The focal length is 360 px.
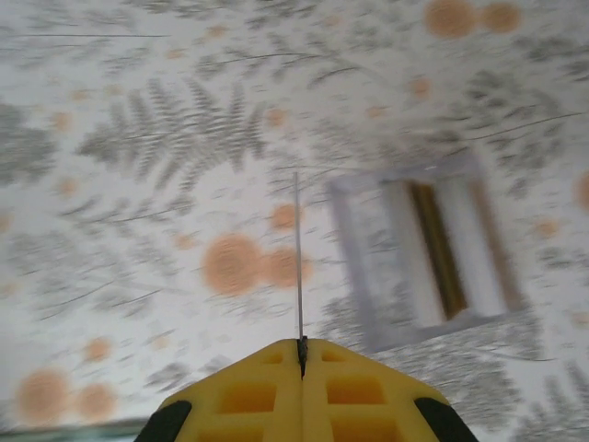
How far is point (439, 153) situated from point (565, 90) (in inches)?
4.37

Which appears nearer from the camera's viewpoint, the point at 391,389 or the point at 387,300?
the point at 391,389

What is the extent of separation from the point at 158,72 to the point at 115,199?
0.114 meters

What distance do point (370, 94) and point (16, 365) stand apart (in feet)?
1.139

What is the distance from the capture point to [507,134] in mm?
274

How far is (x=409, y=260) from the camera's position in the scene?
0.868 feet

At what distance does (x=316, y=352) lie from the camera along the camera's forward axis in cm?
8.2

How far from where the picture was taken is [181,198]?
0.285 m

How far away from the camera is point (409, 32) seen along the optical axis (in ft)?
0.964

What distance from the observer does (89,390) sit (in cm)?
26.6

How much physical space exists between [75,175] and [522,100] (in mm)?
364

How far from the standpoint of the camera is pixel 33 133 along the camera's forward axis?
304mm

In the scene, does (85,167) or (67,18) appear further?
(67,18)

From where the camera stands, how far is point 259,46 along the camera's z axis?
0.301 m

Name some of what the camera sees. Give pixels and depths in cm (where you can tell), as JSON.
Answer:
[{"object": "table", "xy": [166, 313], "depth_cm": 27.1}, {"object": "thin credit card", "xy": [297, 258], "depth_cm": 27.1}, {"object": "clear plastic stand", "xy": [368, 267]}]

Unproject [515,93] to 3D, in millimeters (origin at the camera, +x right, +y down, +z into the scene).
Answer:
(172, -100, 279)

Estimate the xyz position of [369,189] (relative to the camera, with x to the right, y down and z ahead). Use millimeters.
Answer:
(55, -24, 275)
